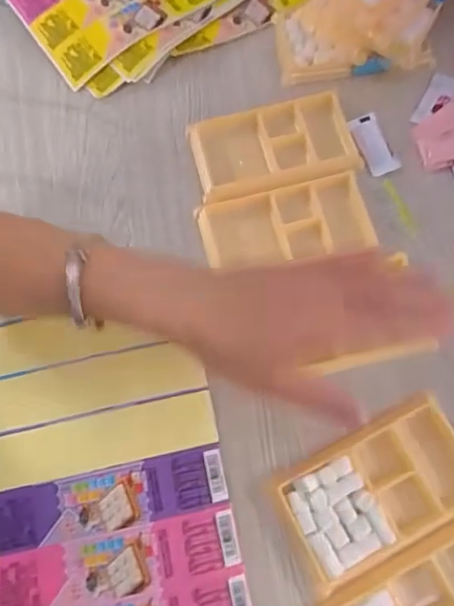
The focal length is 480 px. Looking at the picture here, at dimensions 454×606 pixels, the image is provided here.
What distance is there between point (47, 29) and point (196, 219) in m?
0.24

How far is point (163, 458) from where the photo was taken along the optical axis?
0.33m

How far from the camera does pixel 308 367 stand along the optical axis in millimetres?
268

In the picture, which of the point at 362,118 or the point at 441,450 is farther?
the point at 362,118

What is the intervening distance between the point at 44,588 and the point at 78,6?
48.9cm

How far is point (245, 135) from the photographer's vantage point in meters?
0.41

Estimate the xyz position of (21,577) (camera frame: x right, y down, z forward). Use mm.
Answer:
(-136, 182, 318)

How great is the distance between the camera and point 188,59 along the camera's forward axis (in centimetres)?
45.0

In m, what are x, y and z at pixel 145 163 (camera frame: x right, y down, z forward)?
(-0.071, -0.121, 0.415)

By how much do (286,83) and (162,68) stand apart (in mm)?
115

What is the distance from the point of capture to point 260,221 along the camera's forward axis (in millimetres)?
394

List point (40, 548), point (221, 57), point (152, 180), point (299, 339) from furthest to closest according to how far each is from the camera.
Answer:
point (221, 57), point (152, 180), point (40, 548), point (299, 339)

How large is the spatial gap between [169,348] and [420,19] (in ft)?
1.15

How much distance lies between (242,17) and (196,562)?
1.549ft

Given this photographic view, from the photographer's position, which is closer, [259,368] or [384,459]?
[259,368]

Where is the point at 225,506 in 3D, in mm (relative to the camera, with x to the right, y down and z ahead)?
(-1, 138, 325)

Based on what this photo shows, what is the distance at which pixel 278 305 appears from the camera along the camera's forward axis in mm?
264

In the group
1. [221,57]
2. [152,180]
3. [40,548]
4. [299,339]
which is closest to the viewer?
[299,339]

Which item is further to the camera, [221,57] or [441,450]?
[221,57]

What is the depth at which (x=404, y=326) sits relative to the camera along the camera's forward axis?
0.27m

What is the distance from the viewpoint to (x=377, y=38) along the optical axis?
414mm

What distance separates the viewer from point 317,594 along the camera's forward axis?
0.31 meters

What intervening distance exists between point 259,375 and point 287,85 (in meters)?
0.30
